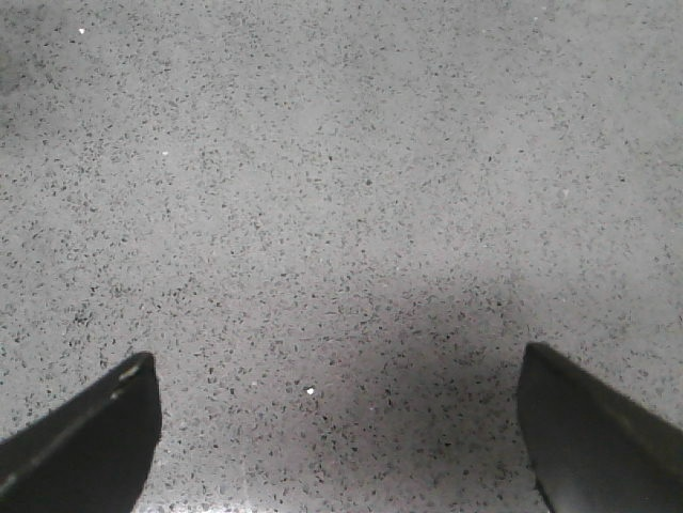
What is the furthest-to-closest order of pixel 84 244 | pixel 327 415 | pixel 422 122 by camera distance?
pixel 422 122 → pixel 84 244 → pixel 327 415

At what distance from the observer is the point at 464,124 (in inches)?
12.60

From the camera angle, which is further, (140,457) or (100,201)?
(100,201)

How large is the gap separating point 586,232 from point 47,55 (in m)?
0.34

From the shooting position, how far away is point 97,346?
0.27m

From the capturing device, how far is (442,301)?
0.920 ft

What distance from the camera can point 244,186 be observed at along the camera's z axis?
300 mm

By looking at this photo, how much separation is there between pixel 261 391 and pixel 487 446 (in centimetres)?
11.3

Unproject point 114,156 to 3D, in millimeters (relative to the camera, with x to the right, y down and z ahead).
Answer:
(-128, -50, 304)

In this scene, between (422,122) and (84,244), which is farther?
(422,122)

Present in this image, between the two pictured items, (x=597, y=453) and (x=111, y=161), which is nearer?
(x=597, y=453)

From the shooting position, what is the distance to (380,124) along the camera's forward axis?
1.042ft

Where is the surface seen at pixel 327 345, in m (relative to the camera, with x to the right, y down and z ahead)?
(-0.006, 0.052, 0.270)

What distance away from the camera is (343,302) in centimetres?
27.8

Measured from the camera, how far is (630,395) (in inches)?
10.50

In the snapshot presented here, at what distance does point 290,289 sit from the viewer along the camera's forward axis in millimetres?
280

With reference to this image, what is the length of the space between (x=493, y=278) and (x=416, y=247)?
0.146 ft

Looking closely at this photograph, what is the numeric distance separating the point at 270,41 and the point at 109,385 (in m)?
0.28

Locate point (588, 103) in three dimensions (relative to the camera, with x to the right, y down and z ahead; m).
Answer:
(0.155, -0.087, 0.329)

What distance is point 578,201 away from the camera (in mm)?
304

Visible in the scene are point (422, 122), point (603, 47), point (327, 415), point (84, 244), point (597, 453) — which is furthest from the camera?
point (603, 47)

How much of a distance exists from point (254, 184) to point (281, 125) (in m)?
0.04

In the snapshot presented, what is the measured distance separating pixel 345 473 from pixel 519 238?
6.10 inches
